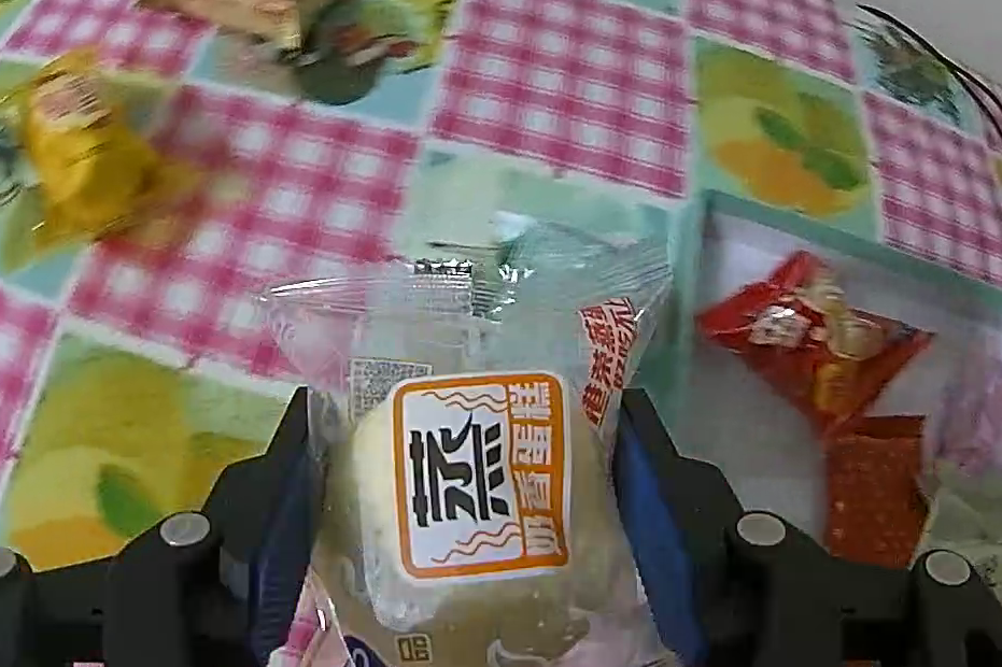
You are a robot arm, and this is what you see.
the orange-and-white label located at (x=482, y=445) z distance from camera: 89 mm
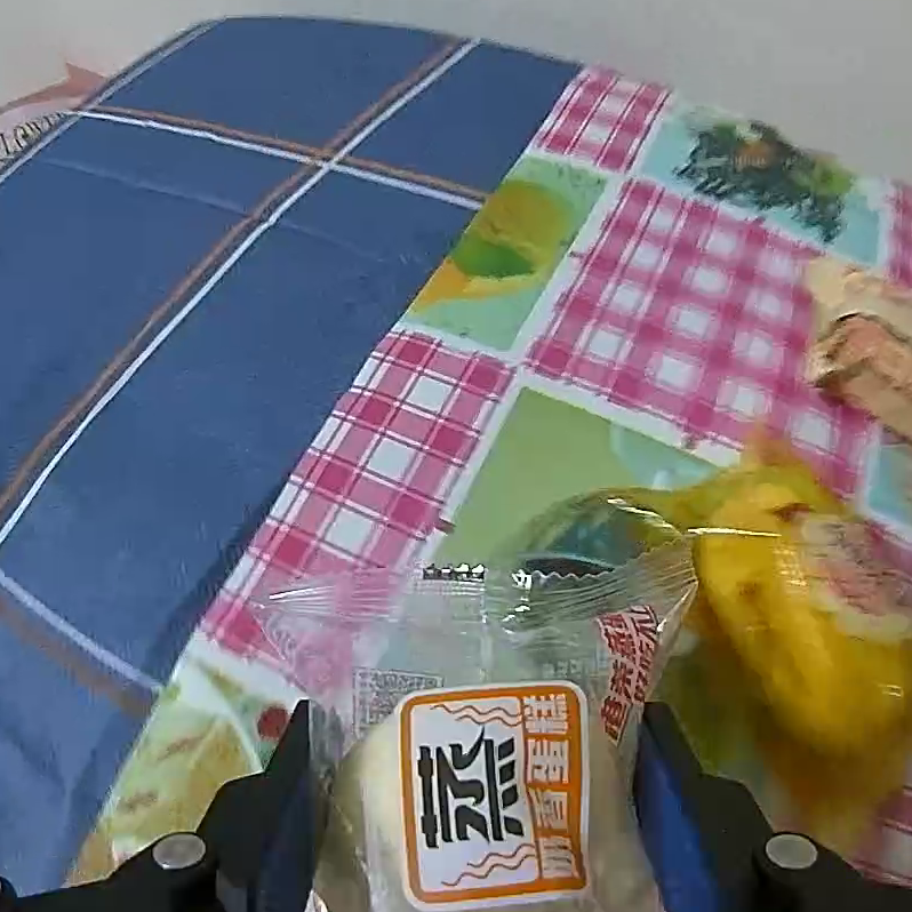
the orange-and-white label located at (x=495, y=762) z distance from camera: 86 mm
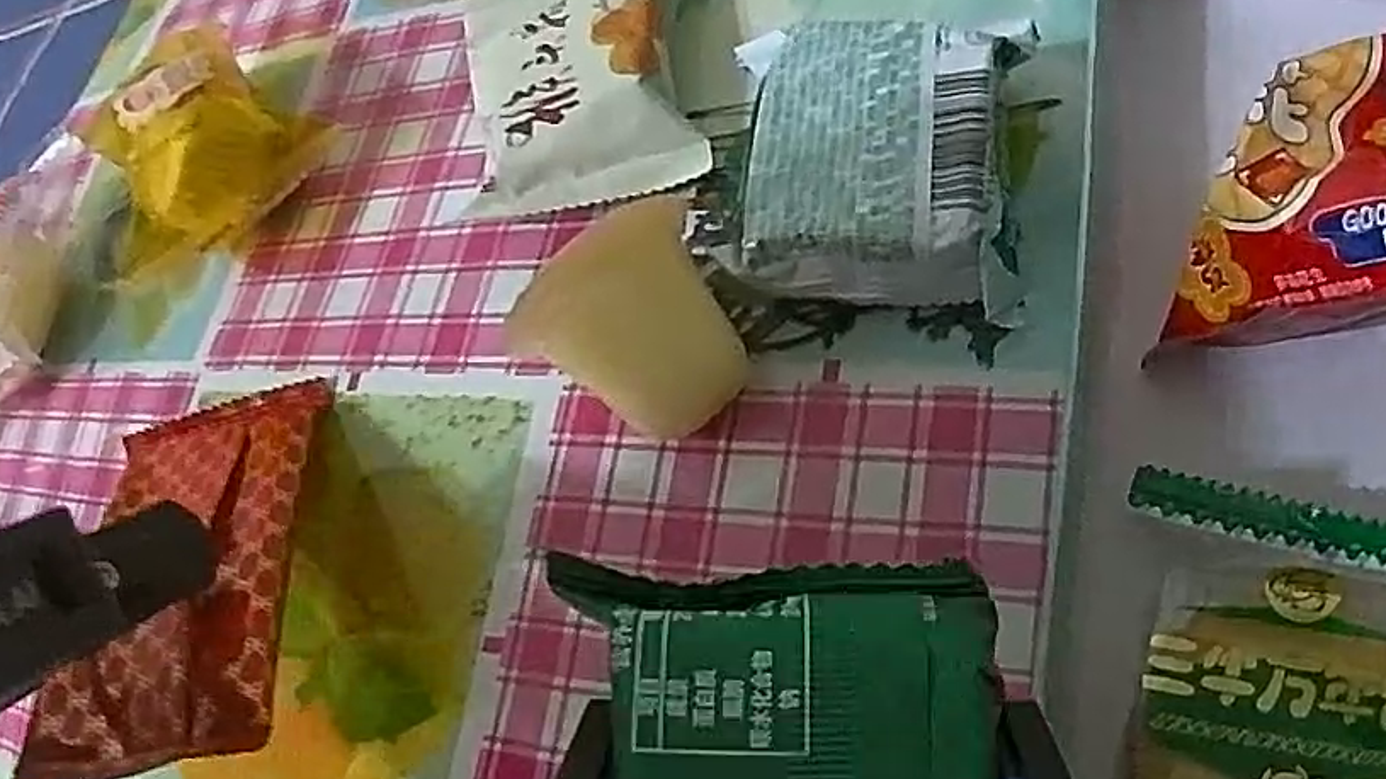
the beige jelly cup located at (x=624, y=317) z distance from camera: 193 mm
